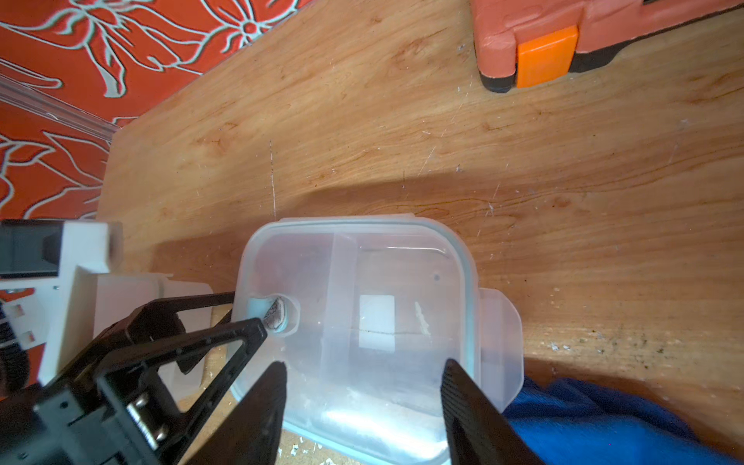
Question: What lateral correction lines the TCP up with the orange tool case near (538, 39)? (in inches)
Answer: 5 to the right

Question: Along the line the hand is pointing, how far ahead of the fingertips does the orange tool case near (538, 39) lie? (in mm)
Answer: 155

